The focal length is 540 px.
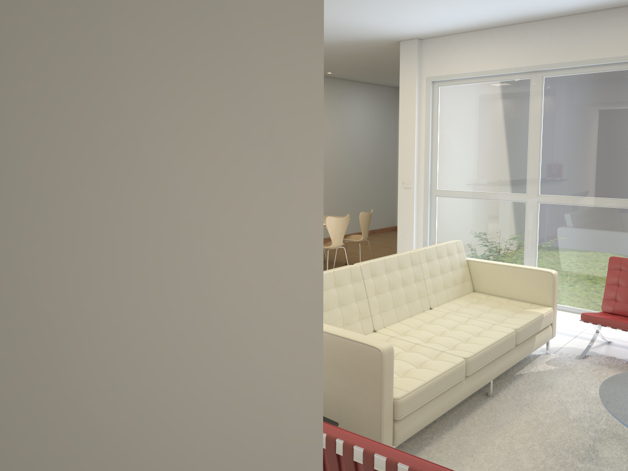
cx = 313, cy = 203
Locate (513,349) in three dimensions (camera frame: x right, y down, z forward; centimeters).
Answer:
(148, 109, 404)

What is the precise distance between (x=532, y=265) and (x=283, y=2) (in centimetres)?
655

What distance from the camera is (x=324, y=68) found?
30.6ft

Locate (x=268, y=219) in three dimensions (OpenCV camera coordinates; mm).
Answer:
(-19, 7, 228)

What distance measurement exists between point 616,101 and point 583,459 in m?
3.82

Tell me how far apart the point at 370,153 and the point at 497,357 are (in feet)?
26.2

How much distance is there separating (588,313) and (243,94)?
16.6 ft

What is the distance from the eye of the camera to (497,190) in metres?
6.45

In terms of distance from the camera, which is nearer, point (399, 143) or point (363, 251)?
point (399, 143)

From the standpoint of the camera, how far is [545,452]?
3146 mm

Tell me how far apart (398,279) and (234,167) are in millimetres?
4178

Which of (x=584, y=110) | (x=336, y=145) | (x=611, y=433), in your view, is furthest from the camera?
(x=336, y=145)

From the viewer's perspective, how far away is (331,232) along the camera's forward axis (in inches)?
289

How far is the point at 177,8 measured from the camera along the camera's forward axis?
0.62ft

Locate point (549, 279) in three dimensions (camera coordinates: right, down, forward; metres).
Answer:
(2.00, 0.65, 4.61)

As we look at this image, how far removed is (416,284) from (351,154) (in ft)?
22.1

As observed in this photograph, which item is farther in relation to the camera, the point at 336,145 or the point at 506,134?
the point at 336,145

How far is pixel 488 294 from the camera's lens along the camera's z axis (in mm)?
4992

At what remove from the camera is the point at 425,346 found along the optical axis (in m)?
3.66

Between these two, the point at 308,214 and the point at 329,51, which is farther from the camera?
the point at 329,51

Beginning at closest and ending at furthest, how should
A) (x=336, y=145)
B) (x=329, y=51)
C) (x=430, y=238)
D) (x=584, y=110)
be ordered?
(x=584, y=110) < (x=430, y=238) < (x=329, y=51) < (x=336, y=145)

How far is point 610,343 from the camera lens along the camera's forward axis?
500 cm

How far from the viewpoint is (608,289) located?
487 centimetres
